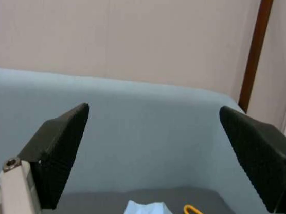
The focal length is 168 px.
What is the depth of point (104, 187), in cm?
74.0
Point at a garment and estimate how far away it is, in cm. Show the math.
Location: (148, 210)
Edge pixels: (125, 209), (170, 210)
Apparent size = √((170 − 125)² + (210 − 209)²) = 45 px
Real size ≈ 16.4 cm
Distance from the camera = focal length × real size ÷ apparent size = 168 × 16.4 ÷ 45 = 61.2 cm
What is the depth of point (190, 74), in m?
0.898
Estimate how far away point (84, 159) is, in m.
0.708
